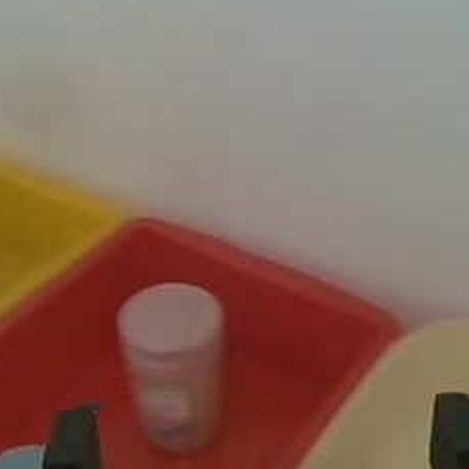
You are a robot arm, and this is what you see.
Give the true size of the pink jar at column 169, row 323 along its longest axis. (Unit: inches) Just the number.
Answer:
3.5
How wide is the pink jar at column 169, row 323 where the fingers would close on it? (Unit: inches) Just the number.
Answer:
1.8
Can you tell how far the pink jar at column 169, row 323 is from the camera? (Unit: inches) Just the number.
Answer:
15.3
